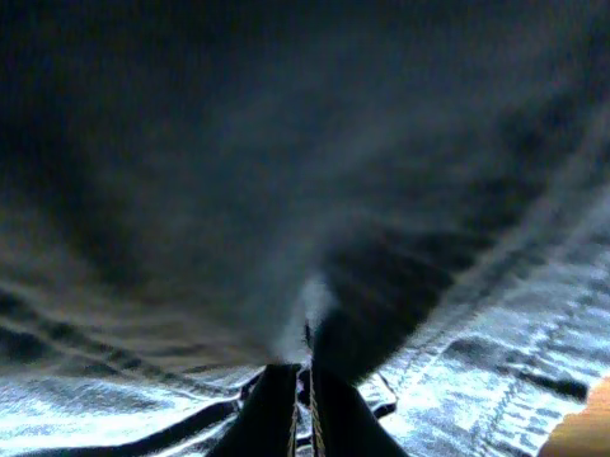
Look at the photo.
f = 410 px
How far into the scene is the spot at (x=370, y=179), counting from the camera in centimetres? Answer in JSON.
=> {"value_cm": 6}
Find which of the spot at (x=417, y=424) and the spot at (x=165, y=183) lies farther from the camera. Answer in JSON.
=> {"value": "spot at (x=417, y=424)"}
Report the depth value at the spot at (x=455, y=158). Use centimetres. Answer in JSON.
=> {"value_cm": 6}
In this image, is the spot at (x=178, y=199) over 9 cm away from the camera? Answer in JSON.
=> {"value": false}
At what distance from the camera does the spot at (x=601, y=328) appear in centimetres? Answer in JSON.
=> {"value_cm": 8}
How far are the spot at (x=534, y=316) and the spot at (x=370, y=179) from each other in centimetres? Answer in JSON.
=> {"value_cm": 5}
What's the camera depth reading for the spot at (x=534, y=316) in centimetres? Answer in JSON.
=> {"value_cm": 9}
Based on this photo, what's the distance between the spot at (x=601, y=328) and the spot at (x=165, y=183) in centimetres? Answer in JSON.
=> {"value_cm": 9}
